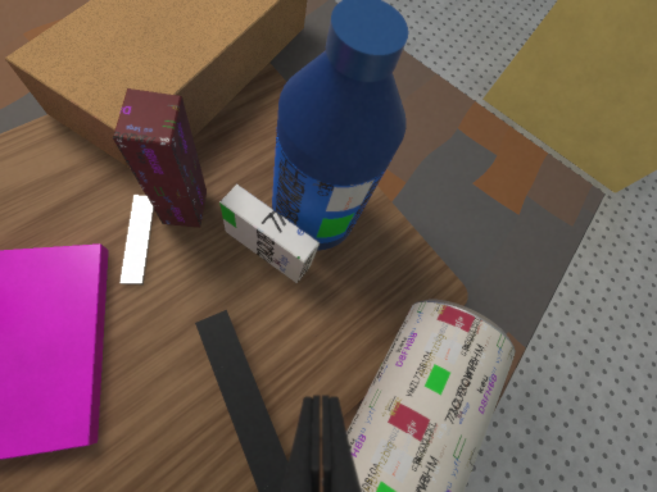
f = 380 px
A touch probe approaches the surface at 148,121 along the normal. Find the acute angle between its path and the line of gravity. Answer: 0°
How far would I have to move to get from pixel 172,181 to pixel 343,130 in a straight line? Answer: 104 mm
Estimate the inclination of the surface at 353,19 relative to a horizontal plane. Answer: 0°
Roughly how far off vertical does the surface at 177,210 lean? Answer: 0°
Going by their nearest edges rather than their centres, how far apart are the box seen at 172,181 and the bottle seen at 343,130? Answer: 48 mm
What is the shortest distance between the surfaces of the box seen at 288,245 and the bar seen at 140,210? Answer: 50 mm
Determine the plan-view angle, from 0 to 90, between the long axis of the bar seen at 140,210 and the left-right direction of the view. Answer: 88°
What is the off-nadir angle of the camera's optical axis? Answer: 23°
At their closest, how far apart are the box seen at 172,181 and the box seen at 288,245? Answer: 18 mm
